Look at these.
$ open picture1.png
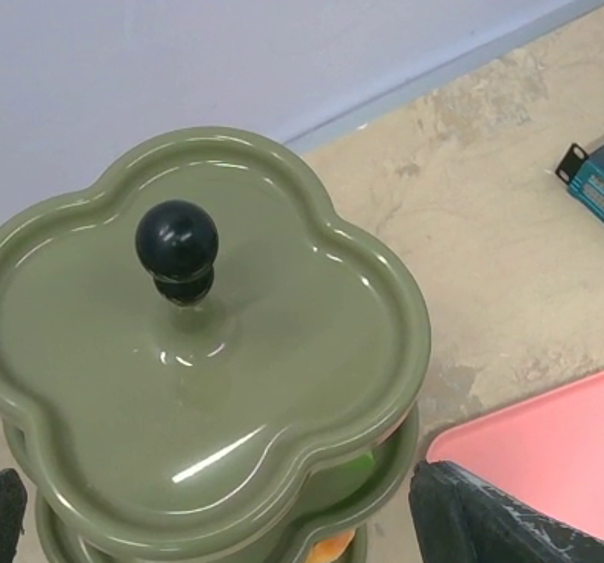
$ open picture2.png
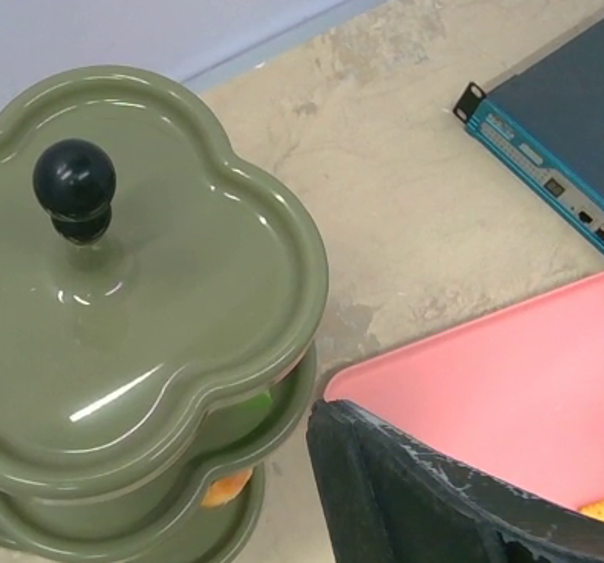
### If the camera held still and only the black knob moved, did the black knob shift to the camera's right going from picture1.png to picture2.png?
no

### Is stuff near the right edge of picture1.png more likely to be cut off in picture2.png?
no

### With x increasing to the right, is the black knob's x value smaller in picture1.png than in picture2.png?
no

